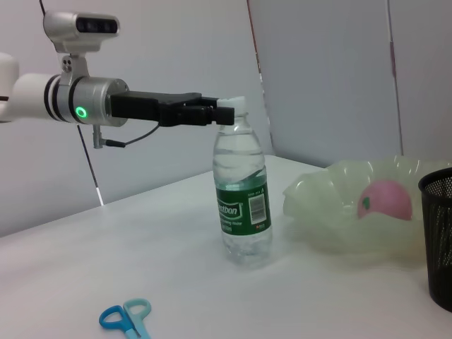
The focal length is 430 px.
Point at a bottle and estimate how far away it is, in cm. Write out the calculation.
Pixel: (239, 160)
Endpoints: (230, 99), (251, 264)
Apparent size = sqrt((251 - 230)**2 + (264 - 99)**2) = 166 px
True size ~ 19.2 cm
Distance = focal length * true size / apparent size = 430 * 19.2 / 166 = 49.7 cm
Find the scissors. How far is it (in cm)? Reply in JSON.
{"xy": [131, 324], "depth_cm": 42.3}
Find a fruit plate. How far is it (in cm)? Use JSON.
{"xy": [320, 201], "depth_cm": 58.7}
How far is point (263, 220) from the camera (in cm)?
48.0
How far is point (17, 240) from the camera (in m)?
0.751
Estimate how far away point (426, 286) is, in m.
0.402
